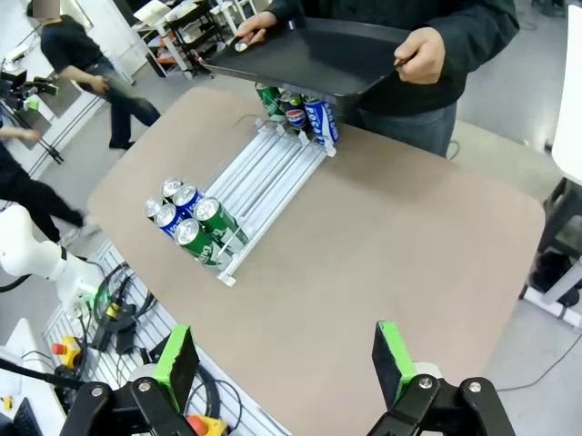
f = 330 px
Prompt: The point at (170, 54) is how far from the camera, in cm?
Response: 290.1 centimetres

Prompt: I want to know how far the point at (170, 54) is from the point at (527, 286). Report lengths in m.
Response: 3.492 metres

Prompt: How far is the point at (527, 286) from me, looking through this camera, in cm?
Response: 118.0 centimetres

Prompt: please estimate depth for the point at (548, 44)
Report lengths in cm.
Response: 188.9 centimetres

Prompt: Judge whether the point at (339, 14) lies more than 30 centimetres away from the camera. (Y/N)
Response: Y

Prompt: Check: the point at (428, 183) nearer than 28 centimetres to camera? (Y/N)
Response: N

